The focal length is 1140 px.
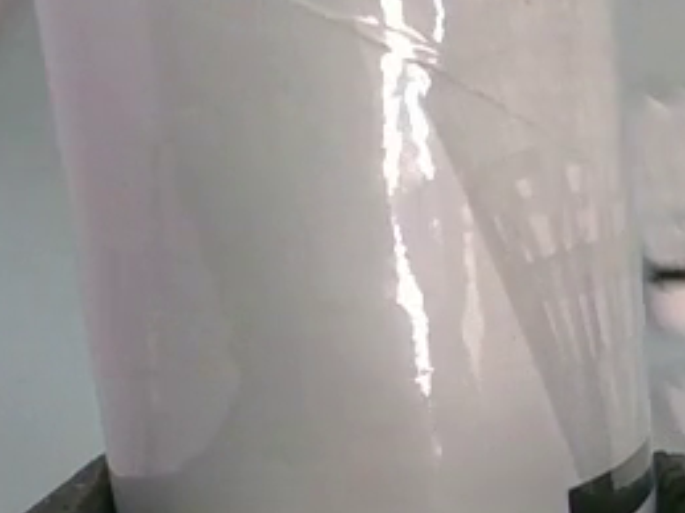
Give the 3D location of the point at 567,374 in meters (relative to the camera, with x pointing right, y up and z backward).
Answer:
(0.023, -0.012, -0.115)

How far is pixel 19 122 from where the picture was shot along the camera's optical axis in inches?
21.93

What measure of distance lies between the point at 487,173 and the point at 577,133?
0.49 inches

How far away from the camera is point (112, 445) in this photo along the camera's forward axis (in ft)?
0.412

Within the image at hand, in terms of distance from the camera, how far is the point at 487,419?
0.363ft

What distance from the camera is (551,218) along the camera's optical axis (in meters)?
0.114

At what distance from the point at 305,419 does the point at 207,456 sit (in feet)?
0.038

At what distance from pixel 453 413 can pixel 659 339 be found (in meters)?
0.302

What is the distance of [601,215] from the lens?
4.70 inches

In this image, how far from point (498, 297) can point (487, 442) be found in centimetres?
1.4

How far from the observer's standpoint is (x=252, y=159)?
10.9 centimetres

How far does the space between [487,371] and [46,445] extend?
1.399ft

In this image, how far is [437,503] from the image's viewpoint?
0.109 metres

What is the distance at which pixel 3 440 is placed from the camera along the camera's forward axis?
20.33 inches

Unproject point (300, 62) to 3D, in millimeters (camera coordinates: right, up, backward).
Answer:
(-4, 18, -107)

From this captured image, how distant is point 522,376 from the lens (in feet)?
0.368

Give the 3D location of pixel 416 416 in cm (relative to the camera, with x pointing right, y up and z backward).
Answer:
(0.7, -1.6, -10.9)
